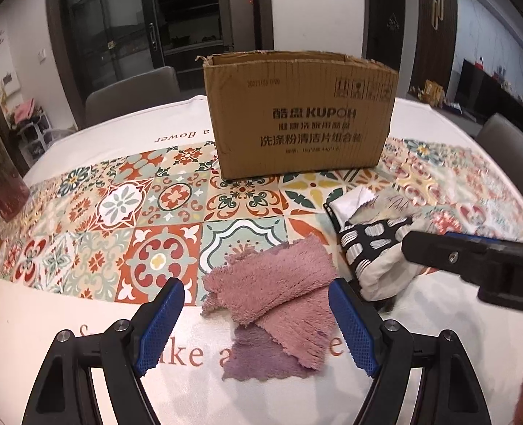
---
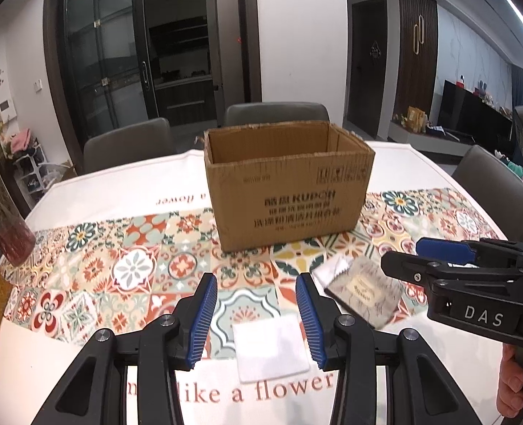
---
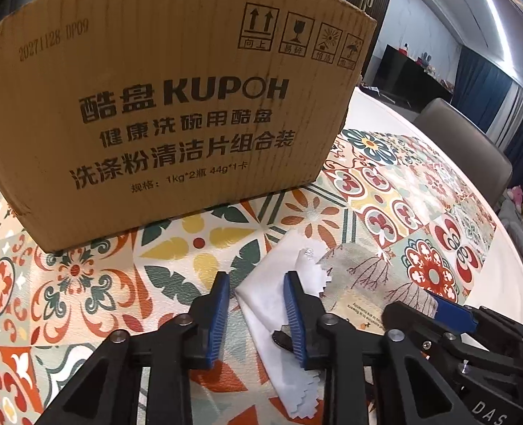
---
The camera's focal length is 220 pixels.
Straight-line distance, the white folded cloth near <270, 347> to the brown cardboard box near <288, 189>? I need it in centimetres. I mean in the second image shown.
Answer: about 19.8 centimetres
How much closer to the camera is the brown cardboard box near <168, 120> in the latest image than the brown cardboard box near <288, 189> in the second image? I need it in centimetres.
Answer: 19.4 centimetres
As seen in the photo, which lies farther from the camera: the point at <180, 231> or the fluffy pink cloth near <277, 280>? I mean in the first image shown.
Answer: the point at <180, 231>
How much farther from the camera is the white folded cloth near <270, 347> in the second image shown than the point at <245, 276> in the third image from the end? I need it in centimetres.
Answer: 6.1 centimetres
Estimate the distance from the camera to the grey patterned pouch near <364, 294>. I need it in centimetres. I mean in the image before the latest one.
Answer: about 26.1 centimetres
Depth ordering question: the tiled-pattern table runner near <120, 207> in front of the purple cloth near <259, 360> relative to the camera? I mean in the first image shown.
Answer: nope
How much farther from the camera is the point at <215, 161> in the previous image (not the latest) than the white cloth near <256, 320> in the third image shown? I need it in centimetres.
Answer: 27.8 centimetres
